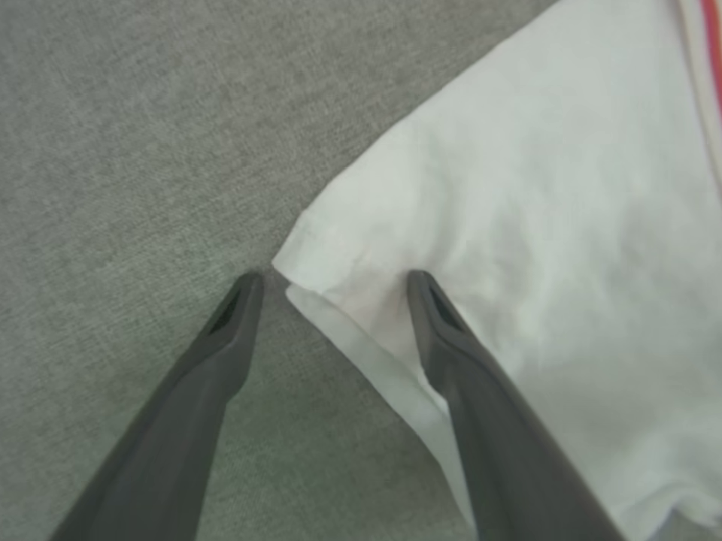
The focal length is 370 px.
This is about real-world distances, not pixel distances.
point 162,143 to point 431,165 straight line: 6.9 centimetres.
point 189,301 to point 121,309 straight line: 1.9 centimetres.
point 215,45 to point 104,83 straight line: 3.1 centimetres.
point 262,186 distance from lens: 9.0 centimetres.
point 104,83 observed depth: 8.5 centimetres.
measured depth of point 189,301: 9.2 centimetres.
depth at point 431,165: 9.3 centimetres.
